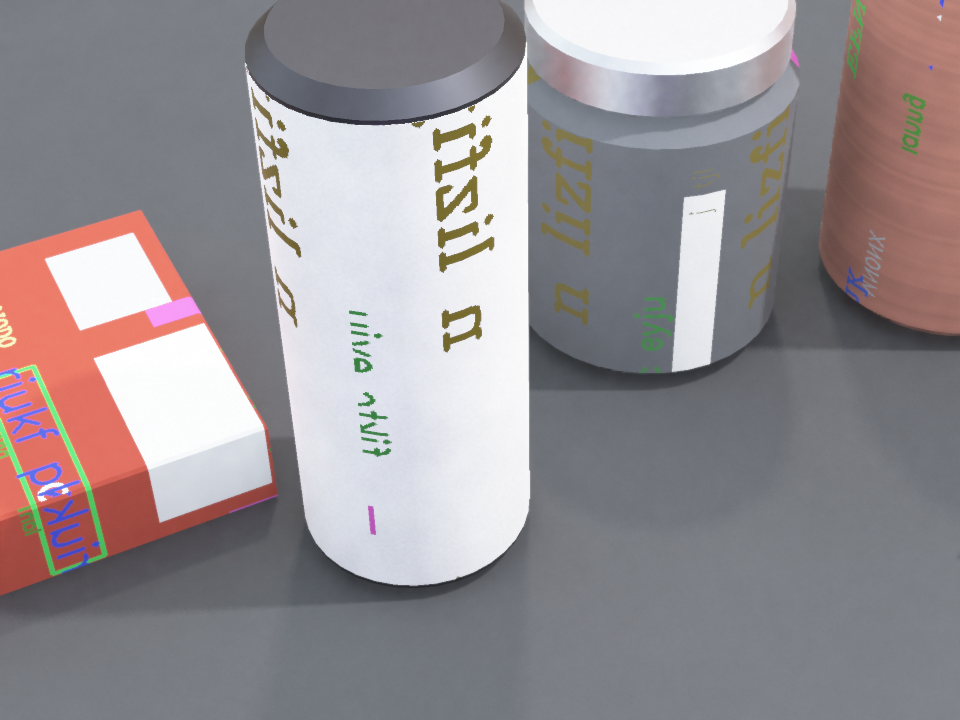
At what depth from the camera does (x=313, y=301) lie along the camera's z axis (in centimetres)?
34.0

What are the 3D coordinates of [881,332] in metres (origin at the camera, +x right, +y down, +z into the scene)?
(0.106, -0.007, 0.457)

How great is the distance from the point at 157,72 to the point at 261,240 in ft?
0.326

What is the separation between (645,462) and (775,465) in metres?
0.032

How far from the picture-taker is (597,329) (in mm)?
432

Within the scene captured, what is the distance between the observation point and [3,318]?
0.431 meters

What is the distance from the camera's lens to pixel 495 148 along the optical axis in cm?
32.0

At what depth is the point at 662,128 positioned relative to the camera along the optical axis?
0.392 m

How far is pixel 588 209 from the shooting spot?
0.409 meters

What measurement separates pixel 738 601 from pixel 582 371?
0.084 meters

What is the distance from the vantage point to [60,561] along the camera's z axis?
397mm

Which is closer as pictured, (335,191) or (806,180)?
(335,191)

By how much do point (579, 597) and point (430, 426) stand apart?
6.3 centimetres

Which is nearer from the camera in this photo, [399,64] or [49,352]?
[399,64]

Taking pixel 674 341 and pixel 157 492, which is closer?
pixel 157 492

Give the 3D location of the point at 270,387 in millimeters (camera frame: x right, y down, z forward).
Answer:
(-54, 7, 446)

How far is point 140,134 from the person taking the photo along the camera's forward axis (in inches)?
21.01
